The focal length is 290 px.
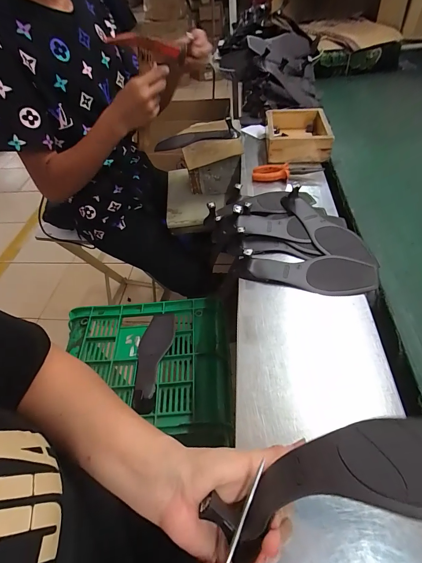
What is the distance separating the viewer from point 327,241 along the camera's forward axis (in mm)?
521

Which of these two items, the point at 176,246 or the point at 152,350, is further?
the point at 176,246

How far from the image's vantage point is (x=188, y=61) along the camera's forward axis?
25.80 inches

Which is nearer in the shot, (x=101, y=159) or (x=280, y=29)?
(x=101, y=159)

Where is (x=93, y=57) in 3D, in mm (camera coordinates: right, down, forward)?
(-282, -535, 696)

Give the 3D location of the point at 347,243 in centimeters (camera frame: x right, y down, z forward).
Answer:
(24.1, -6.7, 51.5)

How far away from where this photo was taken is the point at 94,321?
75.2cm

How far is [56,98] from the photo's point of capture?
25.64 inches

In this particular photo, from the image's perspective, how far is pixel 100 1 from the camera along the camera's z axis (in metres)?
0.763

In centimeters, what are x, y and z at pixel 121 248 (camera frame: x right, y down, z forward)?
(-28.2, -10.5, 91.8)

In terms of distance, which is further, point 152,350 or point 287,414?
point 152,350

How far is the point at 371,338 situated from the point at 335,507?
0.212 metres

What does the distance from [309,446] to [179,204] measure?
0.765 m

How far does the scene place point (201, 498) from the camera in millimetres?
224

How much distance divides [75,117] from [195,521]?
31.68 inches

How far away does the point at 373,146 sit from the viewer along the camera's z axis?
34.48 inches

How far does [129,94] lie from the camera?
0.570m

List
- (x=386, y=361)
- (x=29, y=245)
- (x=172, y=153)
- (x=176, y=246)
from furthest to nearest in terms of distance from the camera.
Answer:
(x=29, y=245) → (x=172, y=153) → (x=176, y=246) → (x=386, y=361)

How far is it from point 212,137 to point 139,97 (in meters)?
0.271

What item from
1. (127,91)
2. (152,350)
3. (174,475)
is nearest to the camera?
(174,475)

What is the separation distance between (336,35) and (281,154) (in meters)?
1.151

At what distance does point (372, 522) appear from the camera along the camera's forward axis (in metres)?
0.280

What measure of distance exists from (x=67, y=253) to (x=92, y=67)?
1.326 metres
